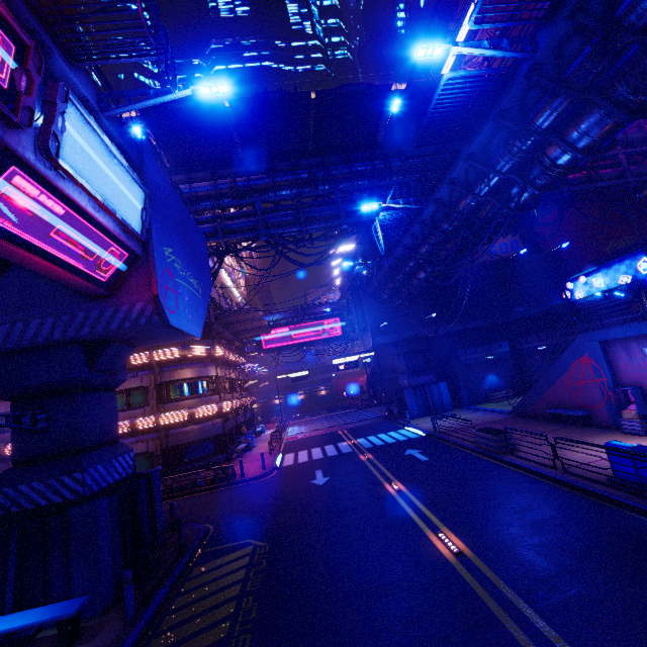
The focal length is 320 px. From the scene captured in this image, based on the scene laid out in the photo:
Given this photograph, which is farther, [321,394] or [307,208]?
[321,394]

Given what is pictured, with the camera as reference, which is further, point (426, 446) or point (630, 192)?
point (630, 192)

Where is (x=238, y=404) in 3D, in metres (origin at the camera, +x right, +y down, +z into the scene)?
(-7.98, 7.60, 30.20)

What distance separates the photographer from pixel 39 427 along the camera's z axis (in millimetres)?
9742

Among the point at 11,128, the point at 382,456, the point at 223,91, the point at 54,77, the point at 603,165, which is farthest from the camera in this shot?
the point at 603,165

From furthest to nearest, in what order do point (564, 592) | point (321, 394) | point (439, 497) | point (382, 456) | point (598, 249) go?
point (321, 394), point (598, 249), point (382, 456), point (439, 497), point (564, 592)

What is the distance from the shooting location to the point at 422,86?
1731 cm

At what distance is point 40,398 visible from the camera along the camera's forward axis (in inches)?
396

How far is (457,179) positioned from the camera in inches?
556

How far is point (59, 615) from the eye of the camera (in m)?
7.31

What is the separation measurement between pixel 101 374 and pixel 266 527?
8.18 metres

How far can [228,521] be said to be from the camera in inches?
538

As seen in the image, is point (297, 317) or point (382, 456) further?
point (297, 317)

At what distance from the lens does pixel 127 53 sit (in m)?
7.21

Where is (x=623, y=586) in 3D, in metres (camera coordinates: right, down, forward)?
(5.78, 5.08, 6.23)

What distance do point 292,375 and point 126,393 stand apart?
1034 inches

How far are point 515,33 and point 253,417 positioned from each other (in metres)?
51.8

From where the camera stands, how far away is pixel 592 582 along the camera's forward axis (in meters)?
6.48

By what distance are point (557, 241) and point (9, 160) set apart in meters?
40.2

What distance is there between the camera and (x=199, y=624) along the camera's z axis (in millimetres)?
7527

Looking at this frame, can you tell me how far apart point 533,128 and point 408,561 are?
1350cm

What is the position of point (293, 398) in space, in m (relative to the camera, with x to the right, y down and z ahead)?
(-6.52, 16.47, 70.75)

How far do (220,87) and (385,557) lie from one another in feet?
43.9
